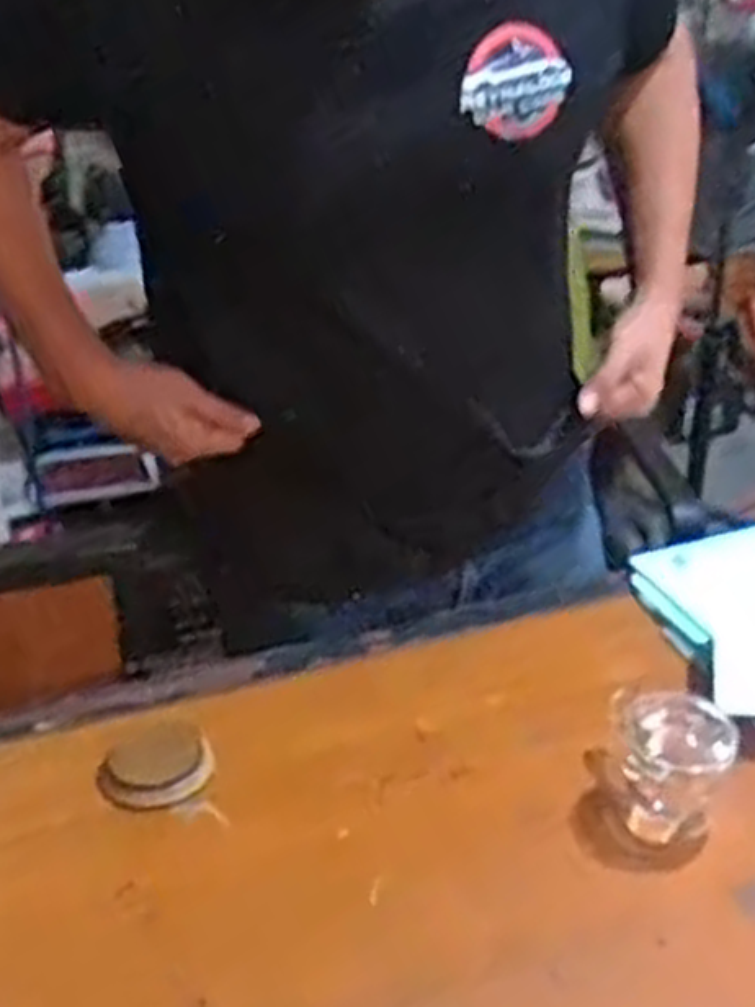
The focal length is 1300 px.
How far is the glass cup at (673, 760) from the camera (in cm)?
93.4
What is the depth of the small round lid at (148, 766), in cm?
96.7
